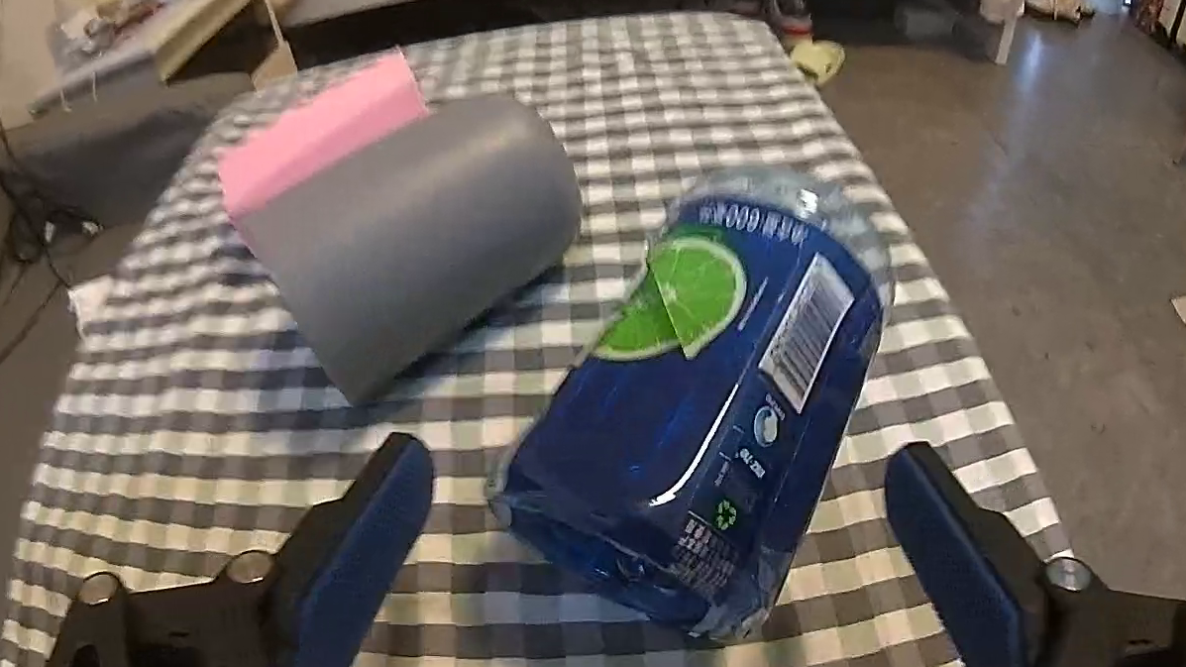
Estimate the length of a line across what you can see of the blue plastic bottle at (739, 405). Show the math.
Real size ≈ 5.8 cm
Edge pixels: (612, 319), (829, 466)
Size in pixels = √((829 - 612)² + (466 - 319)²) = 262 px
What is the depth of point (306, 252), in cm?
14.8
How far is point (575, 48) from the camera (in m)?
0.36
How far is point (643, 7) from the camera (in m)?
1.56
